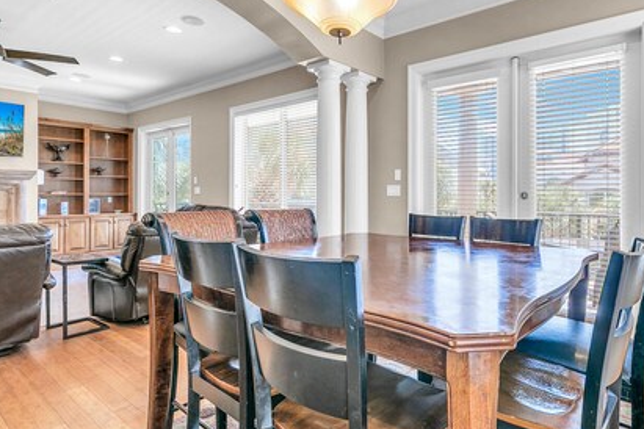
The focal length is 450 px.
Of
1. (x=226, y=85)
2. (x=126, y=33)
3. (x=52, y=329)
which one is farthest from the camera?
(x=226, y=85)

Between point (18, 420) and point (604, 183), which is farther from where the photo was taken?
point (604, 183)

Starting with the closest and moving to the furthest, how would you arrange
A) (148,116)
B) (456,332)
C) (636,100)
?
(456,332)
(636,100)
(148,116)

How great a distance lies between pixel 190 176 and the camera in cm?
680

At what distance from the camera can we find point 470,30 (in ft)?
11.8

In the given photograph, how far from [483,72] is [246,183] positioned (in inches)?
131

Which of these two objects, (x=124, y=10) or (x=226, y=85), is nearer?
(x=124, y=10)

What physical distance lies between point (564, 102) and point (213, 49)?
3722 millimetres

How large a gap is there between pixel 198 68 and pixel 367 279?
17.4 ft

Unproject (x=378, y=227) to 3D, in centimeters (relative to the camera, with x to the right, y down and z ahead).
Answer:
(55, 13, 418)

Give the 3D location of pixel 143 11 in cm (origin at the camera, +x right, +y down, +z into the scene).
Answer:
(-156, -179, 436)

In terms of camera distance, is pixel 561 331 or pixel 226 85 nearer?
pixel 561 331

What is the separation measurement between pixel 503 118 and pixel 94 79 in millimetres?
5686

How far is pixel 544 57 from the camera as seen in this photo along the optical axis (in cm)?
320

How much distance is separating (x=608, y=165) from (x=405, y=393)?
261 cm

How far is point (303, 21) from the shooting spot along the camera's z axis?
3.59 m

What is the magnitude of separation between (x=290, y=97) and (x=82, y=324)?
307 centimetres

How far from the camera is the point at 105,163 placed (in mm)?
8455

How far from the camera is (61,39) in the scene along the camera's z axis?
17.1ft

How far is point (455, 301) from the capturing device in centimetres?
96

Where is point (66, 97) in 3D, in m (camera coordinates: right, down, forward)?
(-3.96, -1.80, 7.73)

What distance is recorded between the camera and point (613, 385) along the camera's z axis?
3.39ft

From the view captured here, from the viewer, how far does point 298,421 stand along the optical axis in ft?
3.34
